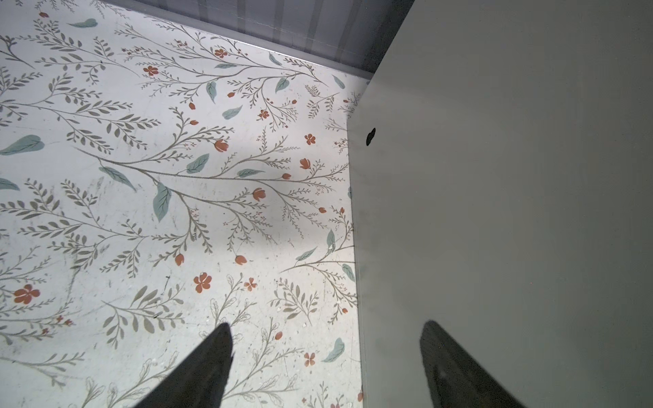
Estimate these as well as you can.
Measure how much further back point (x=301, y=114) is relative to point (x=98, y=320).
~14.5 centimetres
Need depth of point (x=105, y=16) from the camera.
~29.4 centimetres
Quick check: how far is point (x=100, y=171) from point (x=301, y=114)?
~23.9 centimetres
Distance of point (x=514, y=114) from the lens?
~12.2 centimetres
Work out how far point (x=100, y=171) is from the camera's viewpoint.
~23.3 centimetres
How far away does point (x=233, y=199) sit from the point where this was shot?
~26.4 centimetres
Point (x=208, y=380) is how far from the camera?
~7.6 centimetres
